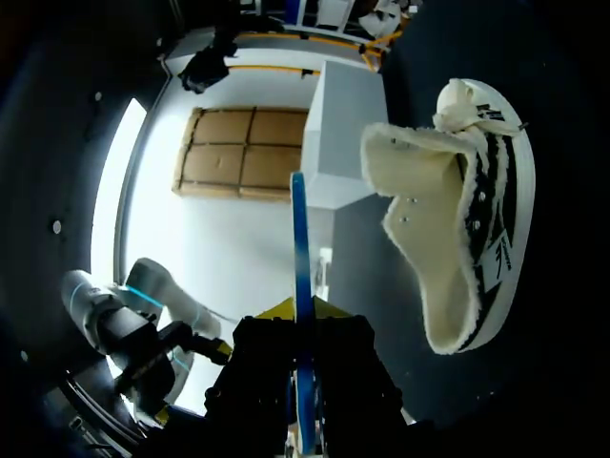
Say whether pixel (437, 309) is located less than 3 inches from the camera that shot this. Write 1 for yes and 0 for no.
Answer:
0
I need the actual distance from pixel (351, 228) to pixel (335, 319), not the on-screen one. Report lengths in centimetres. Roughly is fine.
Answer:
48
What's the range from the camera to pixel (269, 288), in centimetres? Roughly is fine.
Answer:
148
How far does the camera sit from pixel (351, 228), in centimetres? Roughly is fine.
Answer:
55
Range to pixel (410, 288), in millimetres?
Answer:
256
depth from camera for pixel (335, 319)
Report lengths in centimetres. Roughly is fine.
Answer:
8
